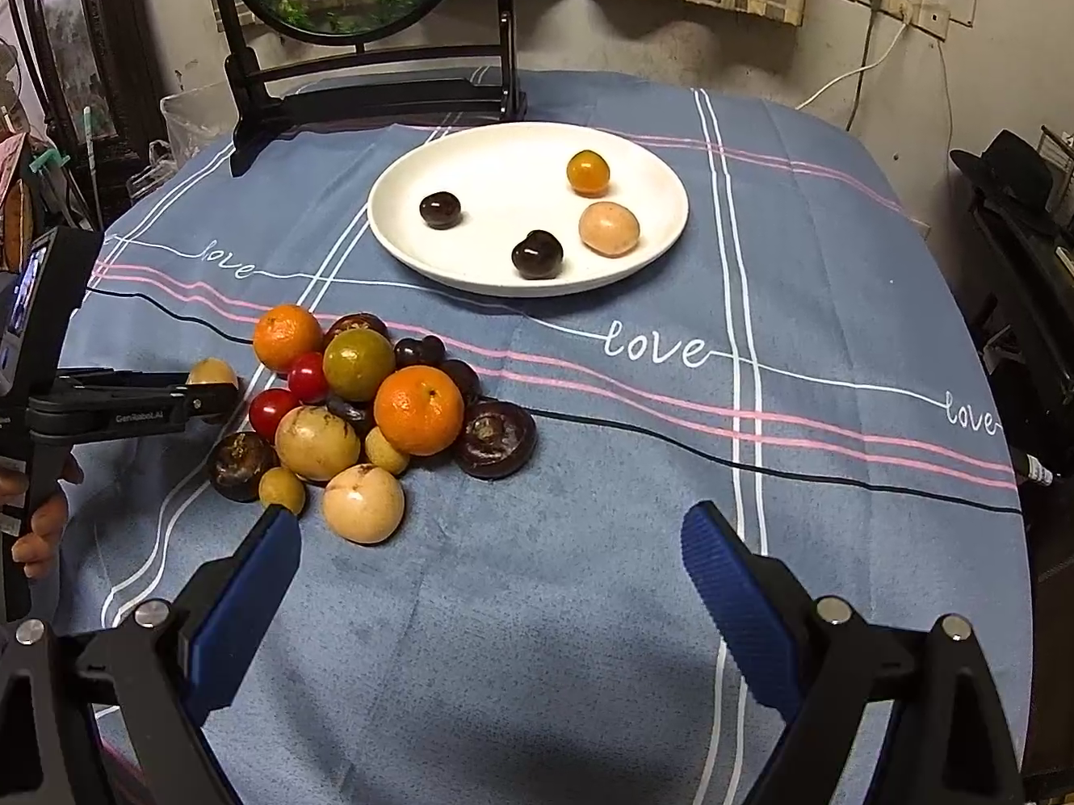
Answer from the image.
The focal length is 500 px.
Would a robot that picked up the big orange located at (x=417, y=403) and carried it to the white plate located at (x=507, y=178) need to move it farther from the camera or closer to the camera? farther
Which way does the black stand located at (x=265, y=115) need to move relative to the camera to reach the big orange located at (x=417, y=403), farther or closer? closer
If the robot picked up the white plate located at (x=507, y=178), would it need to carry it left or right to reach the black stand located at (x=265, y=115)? left
